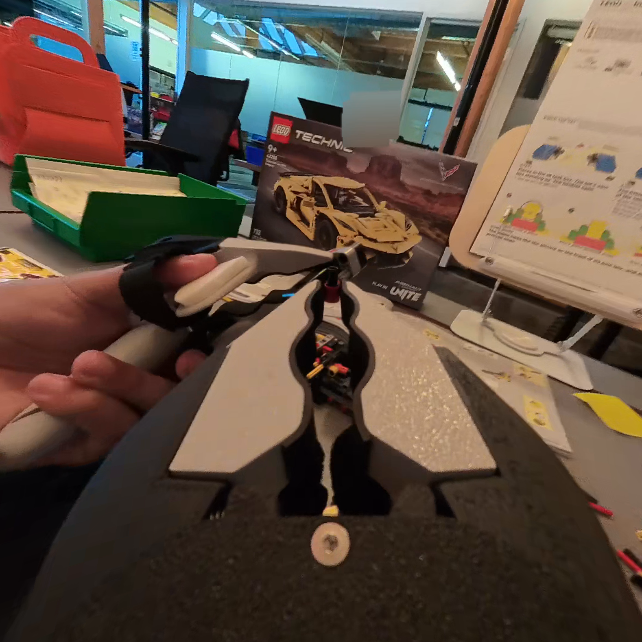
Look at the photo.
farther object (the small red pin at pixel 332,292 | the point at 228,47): the point at 228,47
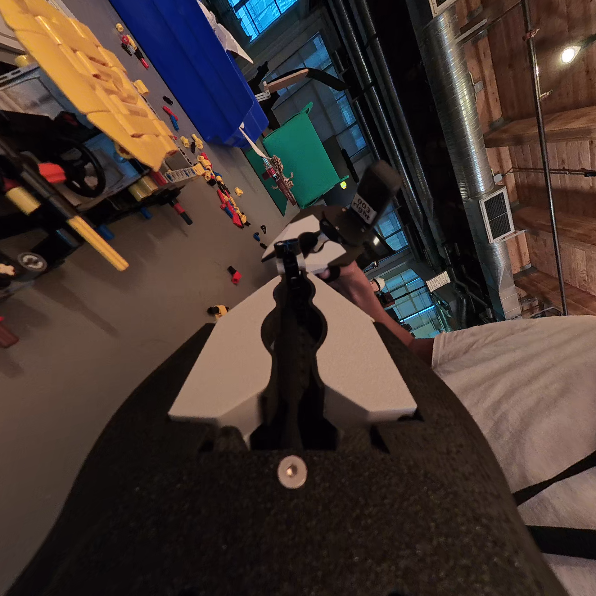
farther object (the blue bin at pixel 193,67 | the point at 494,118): the point at 494,118
